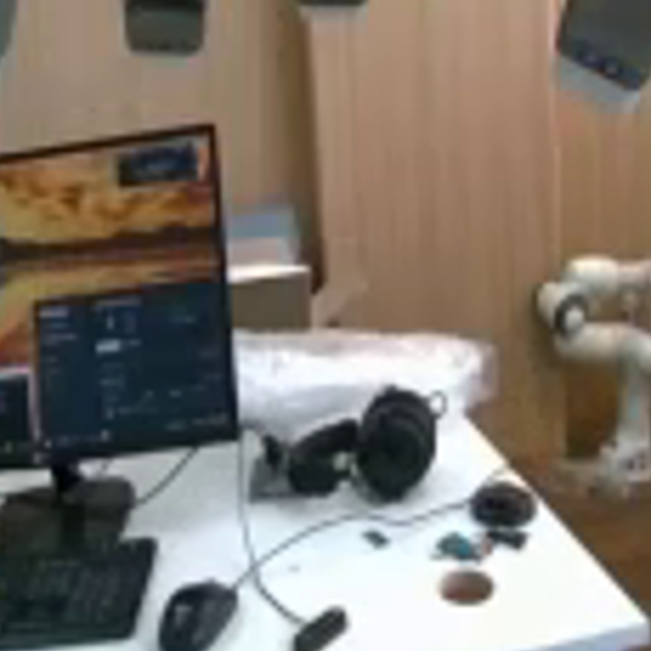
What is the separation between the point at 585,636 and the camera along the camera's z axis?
784 millimetres

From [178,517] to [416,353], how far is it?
1.289 ft

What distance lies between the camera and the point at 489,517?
0.974 metres

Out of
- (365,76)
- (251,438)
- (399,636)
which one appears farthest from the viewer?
(365,76)

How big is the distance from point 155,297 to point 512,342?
1963 mm

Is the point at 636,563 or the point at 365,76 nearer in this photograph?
the point at 636,563

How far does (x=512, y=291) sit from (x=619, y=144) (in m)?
0.576

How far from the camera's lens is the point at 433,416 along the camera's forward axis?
1053 mm

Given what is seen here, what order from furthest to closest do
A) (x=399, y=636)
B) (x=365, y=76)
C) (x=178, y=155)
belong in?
(x=365, y=76) → (x=178, y=155) → (x=399, y=636)

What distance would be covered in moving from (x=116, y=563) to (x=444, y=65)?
1.986 metres

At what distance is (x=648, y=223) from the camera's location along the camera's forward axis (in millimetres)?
2881

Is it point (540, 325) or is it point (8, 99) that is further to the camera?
point (540, 325)

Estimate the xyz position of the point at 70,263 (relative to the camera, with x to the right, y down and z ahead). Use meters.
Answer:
(-0.339, -0.063, 1.014)

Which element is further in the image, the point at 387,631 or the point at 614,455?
the point at 614,455

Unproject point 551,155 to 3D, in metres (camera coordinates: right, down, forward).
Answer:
(0.787, -0.450, 2.716)

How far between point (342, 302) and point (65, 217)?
4.219 feet

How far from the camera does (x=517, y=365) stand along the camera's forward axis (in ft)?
9.145

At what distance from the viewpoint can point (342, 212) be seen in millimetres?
2608

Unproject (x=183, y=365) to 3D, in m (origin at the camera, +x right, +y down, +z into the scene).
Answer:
(-0.188, 0.038, 1.025)

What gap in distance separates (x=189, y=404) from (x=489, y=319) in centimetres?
187.8

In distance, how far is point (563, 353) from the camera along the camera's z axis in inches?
100.93

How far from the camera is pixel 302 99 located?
2.670m

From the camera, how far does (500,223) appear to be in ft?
8.896
